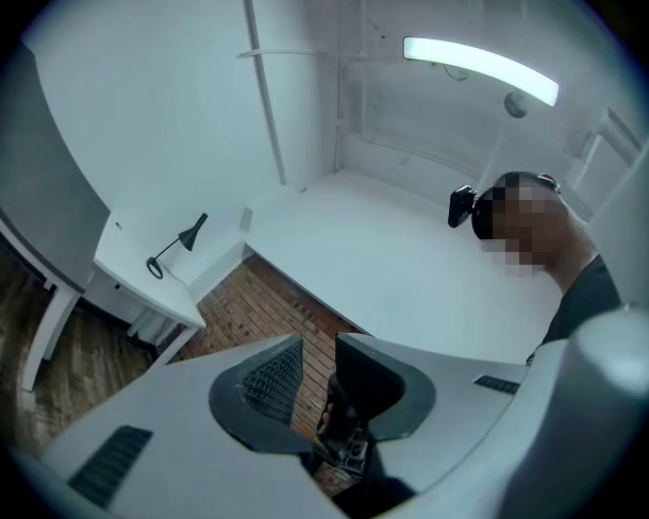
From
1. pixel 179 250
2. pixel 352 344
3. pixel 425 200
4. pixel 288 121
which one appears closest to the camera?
pixel 352 344

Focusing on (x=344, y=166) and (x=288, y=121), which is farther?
(x=344, y=166)

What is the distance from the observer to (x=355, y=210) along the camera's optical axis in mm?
1457

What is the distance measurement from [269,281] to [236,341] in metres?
0.508

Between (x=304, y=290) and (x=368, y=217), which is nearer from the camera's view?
(x=304, y=290)

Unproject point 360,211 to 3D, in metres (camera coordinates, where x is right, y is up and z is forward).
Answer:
(0.334, 0.452, 1.447)

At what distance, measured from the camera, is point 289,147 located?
4.149ft

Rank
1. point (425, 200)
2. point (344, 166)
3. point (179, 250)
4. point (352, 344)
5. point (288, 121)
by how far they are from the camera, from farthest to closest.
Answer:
point (344, 166) → point (425, 200) → point (288, 121) → point (179, 250) → point (352, 344)

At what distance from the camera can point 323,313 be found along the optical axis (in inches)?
41.53

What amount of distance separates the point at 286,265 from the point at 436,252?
3.800 feet

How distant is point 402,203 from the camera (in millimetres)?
1492

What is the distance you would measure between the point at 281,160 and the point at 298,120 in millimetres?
401

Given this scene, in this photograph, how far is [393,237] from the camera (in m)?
1.233

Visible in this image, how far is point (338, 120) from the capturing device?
4.855 feet

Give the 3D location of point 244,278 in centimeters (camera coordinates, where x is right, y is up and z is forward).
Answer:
(-66.9, -15.7, 124.7)

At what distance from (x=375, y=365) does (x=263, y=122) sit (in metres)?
1.557

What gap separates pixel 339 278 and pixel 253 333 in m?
0.698

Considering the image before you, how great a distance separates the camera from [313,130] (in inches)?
52.90

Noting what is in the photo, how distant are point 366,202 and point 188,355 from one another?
2.018 meters

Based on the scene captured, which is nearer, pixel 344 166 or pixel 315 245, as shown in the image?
pixel 315 245

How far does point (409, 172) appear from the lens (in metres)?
1.486

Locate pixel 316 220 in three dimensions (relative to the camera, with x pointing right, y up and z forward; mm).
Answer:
(-70, 346, 1398)

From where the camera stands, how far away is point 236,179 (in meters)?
1.098
